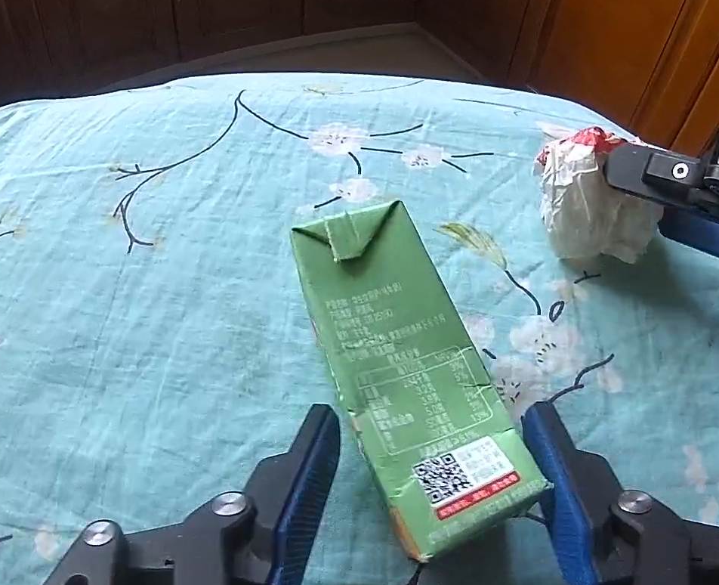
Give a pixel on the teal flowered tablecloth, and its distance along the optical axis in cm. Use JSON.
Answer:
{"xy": [85, 307], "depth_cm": 15.7}

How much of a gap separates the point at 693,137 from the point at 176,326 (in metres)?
0.802

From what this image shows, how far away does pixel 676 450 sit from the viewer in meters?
0.127

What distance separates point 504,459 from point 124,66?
128.0cm

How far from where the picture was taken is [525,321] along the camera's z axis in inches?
6.20

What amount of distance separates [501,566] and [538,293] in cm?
9.9

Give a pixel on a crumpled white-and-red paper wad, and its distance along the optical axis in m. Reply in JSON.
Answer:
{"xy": [576, 209], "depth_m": 0.152}

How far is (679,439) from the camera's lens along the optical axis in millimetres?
129

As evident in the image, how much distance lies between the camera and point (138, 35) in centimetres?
95.6

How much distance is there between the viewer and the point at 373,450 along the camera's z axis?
9.7 cm

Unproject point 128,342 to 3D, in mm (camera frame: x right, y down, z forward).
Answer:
(-83, 17, 150)

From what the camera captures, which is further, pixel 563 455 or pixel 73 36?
pixel 73 36

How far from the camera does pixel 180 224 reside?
180 mm

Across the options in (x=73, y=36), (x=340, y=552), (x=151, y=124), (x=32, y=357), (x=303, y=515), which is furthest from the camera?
(x=73, y=36)

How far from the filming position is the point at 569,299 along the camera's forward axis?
0.163 metres

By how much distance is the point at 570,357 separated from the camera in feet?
0.488

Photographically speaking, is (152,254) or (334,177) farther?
(334,177)

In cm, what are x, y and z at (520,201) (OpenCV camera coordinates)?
(7.0, -4.1, 19.4)

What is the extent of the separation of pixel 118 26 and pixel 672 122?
1239mm

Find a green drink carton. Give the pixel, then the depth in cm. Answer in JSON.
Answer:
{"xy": [402, 353], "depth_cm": 10.6}
